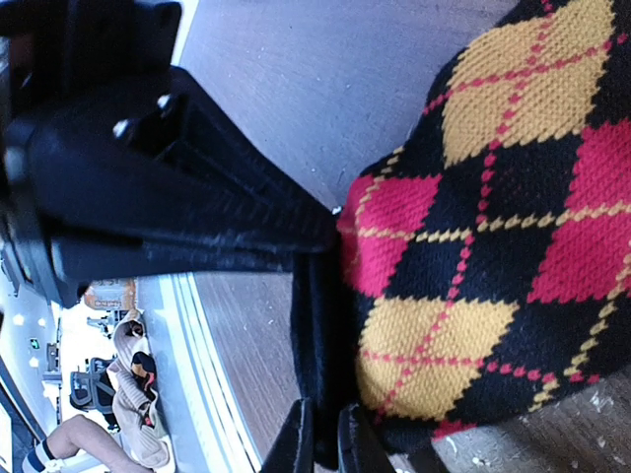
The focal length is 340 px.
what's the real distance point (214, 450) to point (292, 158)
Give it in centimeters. ~25.1 centimetres.
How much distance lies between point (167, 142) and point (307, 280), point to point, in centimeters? ~6.2 centimetres.
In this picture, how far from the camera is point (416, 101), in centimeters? ~9.1 centimetres.
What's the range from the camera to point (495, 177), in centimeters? ~6.2 centimetres.
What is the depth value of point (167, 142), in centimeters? ~9.7 centimetres.
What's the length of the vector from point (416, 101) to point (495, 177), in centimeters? ~4.1 centimetres.
